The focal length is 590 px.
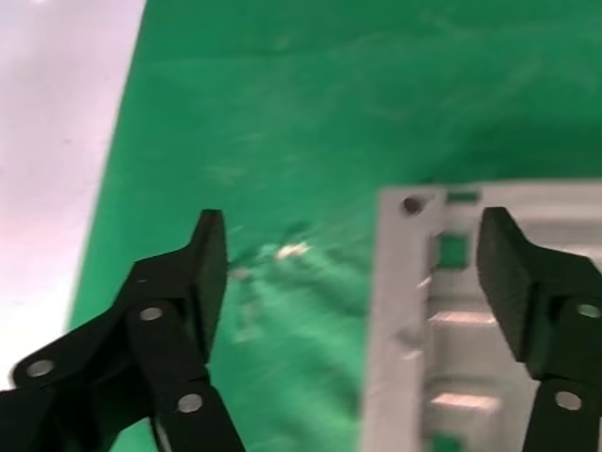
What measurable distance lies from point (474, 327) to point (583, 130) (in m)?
0.095

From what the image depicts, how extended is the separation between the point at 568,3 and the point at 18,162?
410 millimetres

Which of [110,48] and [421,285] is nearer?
[421,285]

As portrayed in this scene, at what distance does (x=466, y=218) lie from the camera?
0.236 metres

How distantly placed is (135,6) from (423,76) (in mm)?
321

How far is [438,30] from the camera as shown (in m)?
0.278

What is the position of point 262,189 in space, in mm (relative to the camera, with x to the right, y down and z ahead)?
(-18, -17, 279)

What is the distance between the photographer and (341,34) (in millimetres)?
294

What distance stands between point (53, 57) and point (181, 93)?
25.2 cm

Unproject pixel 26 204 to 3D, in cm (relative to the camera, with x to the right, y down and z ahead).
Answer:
(-21.1, -1.6, 45.6)

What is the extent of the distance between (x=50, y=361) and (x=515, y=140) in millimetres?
205

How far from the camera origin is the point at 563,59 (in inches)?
9.97

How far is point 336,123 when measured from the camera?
27.8 cm

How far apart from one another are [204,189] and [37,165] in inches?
9.50

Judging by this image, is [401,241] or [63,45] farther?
[63,45]

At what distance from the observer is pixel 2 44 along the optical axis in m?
0.532

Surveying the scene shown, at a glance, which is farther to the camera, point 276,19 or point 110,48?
point 110,48

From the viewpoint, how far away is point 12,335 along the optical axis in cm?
42.3

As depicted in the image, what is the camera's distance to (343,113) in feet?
0.914

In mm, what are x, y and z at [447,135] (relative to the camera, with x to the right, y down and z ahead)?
(65, -40, 259)

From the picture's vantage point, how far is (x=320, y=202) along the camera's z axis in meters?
0.267
